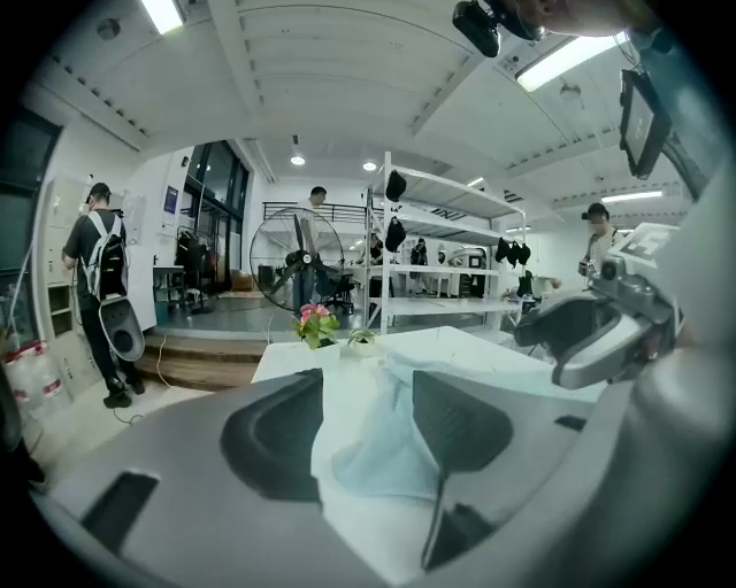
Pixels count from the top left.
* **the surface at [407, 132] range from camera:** 1.75 meters
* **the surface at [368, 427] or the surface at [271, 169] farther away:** The surface at [271, 169]
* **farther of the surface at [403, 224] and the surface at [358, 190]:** The surface at [358, 190]
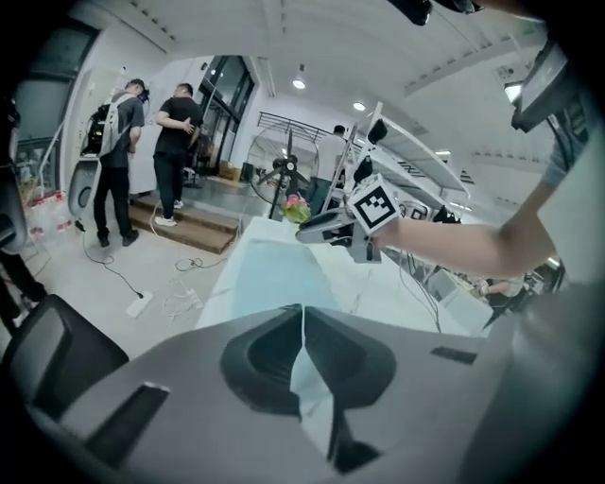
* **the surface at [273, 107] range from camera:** 5.29 meters
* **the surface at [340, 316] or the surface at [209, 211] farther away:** The surface at [209, 211]
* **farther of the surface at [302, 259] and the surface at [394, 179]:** The surface at [394, 179]
